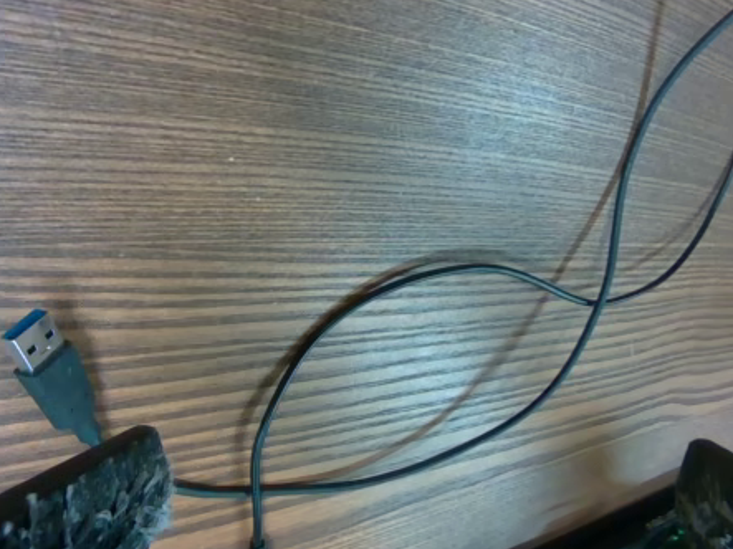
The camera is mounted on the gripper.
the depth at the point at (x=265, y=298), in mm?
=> 193 mm.
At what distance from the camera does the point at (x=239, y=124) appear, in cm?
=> 16.5 cm.
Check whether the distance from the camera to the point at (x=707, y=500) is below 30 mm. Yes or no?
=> No.
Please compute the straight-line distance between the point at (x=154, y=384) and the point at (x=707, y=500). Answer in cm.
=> 16.6 cm.
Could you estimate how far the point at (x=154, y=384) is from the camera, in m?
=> 0.189 m.
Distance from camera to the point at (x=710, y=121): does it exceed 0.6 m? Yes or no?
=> No.
